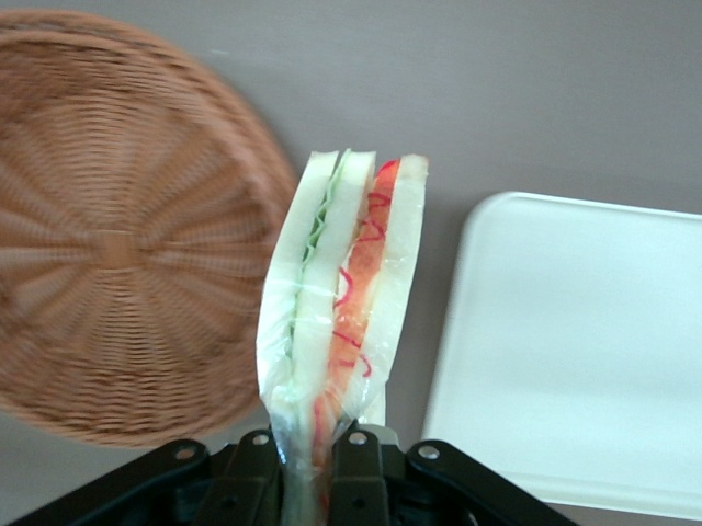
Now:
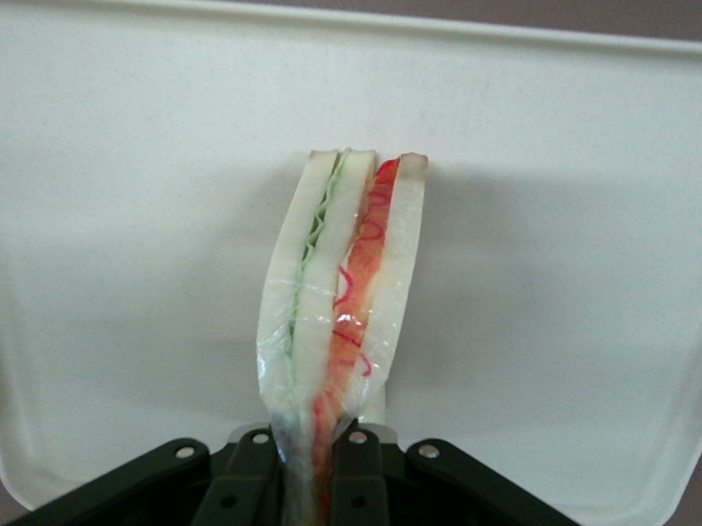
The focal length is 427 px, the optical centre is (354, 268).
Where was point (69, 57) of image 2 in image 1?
[550, 221]
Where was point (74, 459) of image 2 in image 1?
hidden
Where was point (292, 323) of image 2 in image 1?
moved
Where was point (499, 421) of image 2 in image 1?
out of view
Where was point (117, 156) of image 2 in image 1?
[556, 272]
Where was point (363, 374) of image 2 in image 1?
moved
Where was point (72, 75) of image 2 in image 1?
[548, 230]
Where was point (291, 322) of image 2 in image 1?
moved
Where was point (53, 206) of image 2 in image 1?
[508, 297]
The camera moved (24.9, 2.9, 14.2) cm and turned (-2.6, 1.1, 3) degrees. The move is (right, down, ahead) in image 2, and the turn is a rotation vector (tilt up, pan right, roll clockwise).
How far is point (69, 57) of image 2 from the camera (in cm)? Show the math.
In image 1: (550, 221)
Lens distortion: small
With the camera's turn undone = (550, 221) rotated by (2.6, -1.1, -3) degrees = (538, 192)
Parallax in x = 538 - 69 = 469 px
Pixels from centre = 538 - 354 = 184 px
Depth = (focal length * move right - pixels from centre * move ahead) / parallax = (427 * 24.9 - 184 * 14.2) / 469 = (10632.3 - 2612.8) / 469 = 8019.5 / 469 = 17.1 cm
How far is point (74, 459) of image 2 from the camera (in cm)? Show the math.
In image 1: hidden, so can't triangulate
Depth by eye: about 24.1 cm
